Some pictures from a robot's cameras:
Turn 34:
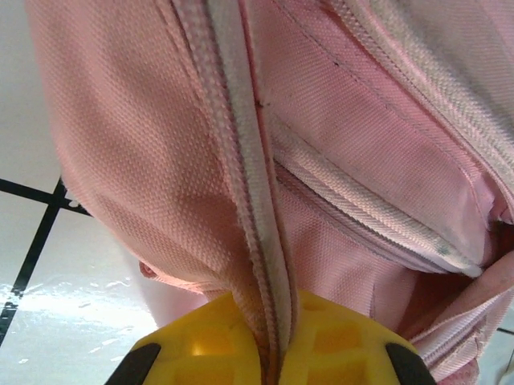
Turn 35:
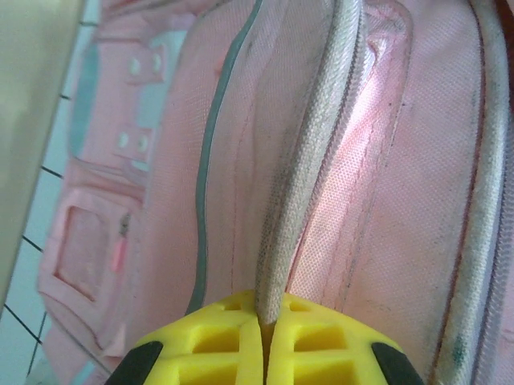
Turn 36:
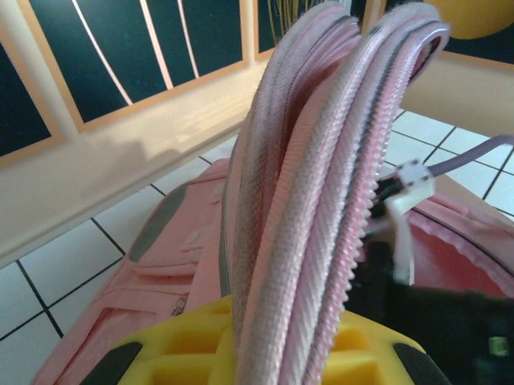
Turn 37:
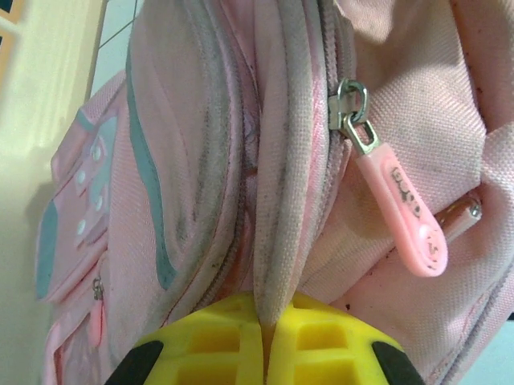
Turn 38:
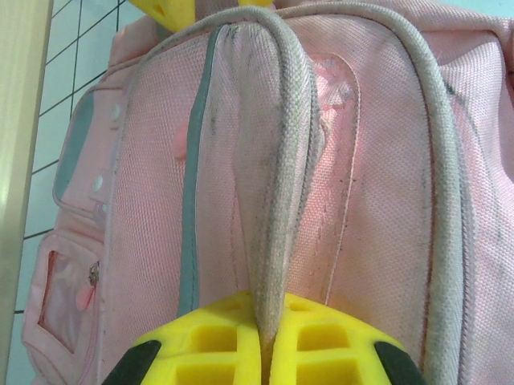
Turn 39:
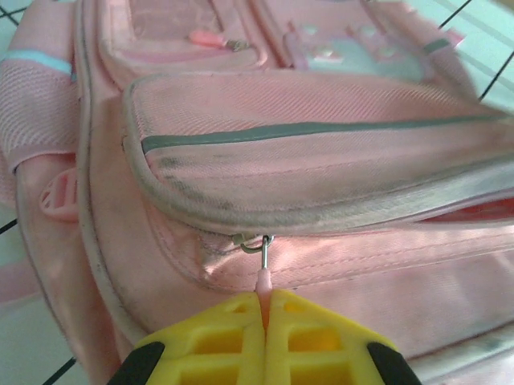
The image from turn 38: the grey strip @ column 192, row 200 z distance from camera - 4.6 inches
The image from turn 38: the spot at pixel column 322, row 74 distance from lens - 4.3 inches
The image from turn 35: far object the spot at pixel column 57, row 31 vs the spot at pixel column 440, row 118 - the spot at pixel column 57, row 31
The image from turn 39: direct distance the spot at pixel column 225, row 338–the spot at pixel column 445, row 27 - 20.3 inches
